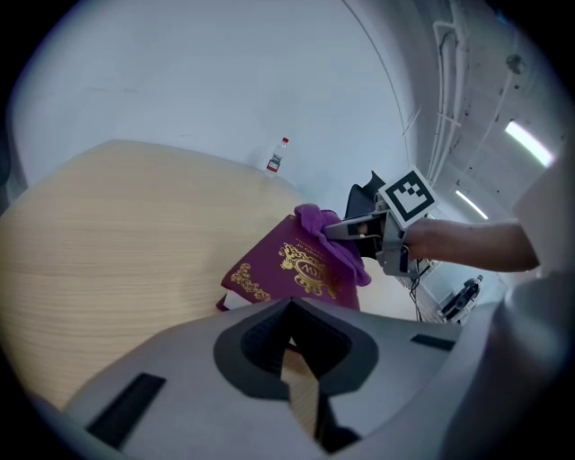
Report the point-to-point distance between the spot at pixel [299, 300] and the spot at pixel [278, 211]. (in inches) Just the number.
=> 12.7
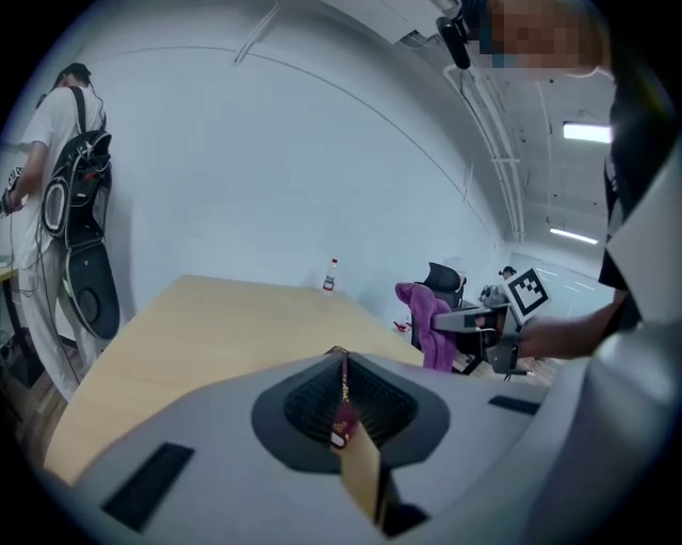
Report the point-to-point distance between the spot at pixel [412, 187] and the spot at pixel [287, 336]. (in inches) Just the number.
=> 58.5
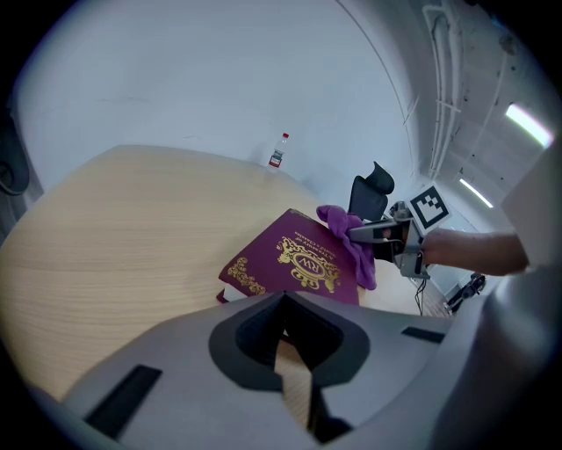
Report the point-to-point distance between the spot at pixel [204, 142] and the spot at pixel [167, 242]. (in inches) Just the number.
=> 26.6
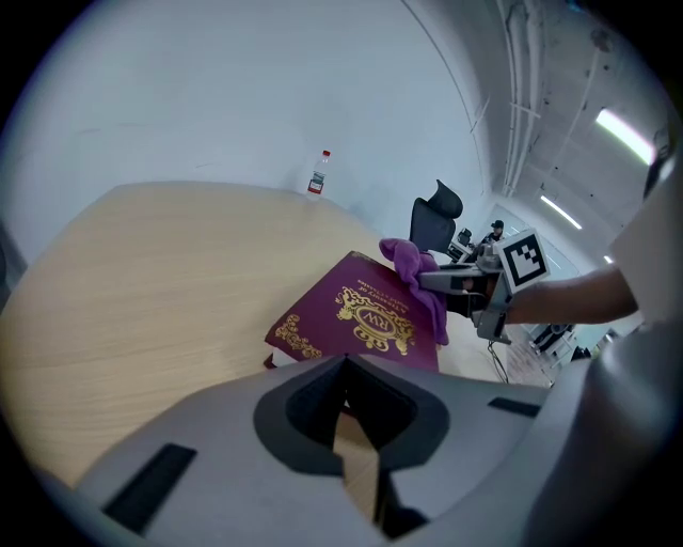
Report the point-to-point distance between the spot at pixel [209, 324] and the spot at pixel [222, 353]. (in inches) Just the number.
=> 1.4
